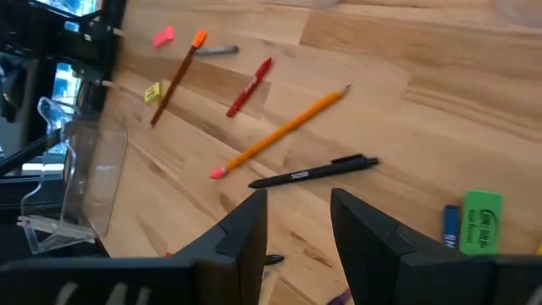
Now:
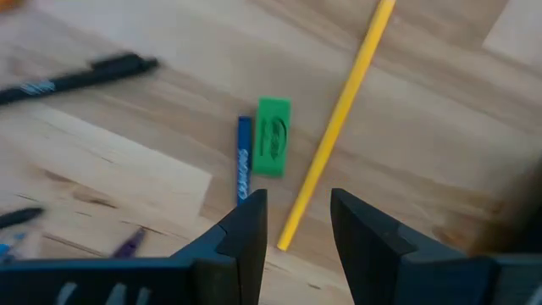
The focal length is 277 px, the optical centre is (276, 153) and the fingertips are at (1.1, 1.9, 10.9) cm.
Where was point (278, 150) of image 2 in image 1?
[487, 239]
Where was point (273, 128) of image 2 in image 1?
[481, 218]
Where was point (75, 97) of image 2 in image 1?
[319, 183]
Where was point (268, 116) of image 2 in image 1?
[476, 207]
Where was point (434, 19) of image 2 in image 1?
out of view
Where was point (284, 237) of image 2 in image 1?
out of view
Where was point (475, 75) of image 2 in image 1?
out of view
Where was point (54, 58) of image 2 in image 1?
[311, 158]
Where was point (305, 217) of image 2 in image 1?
out of view
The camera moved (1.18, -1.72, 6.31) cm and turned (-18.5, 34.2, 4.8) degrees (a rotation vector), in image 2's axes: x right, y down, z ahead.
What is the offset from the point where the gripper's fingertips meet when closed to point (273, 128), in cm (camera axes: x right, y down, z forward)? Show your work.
In image 1: (481, 218)
Lens distortion: small
Without the rotation = (481, 218) rotated by (18.5, -34.2, -4.8) degrees = (285, 114)
Shift in y = 114 - 128 = -14 px
Pixels from centre = 114 - 153 = -39 px
Depth = (focal length * move down - pixels from centre * move ahead) / shift = (277 * (-1.72) - (-39) * 6.31) / (-14) = (-476.44 - (-246.09)) / (-14) = -230.35 / (-14) = 16.5 cm
Right of the camera = (x - centre x) * depth / focal length = (273 - 276) * 16.5 / 277 = -0.2 cm
Down from the camera = (y - centre y) * depth / focal length = (128 - 153) * 16.5 / 277 = -1.5 cm
Offset = (right, down, depth) - fingertips = (-0.2, -1.5, 16.5) - (1.1, 1.9, 10.9) = (-1.3, -3.4, 5.6) cm
Between the fingers? no
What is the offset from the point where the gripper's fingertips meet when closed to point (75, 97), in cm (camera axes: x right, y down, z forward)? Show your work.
In image 1: (319, 183)
Lens distortion: small
Without the rotation = (319, 183) rotated by (18.5, -34.2, -4.8) degrees = (141, 92)
Shift in x = 141 - 75 = 66 px
Pixels from centre = 141 - 276 = -135 px
Depth = (focal length * move right - pixels from centre * move ahead) / shift = (277 * 1.18 - (-135) * 6.31) / 66 = (326.86 - (-851.85)) / 66 = 1178.71 / 66 = 17.9 cm
Right of the camera ≈ -13.2 cm
Down from the camera ≈ -3.7 cm
Offset = (right, down, depth) - fingertips = (-13.2, -3.7, 17.9) - (1.1, 1.9, 10.9) = (-14.3, -5.6, 7.0) cm
Between the fingers? no
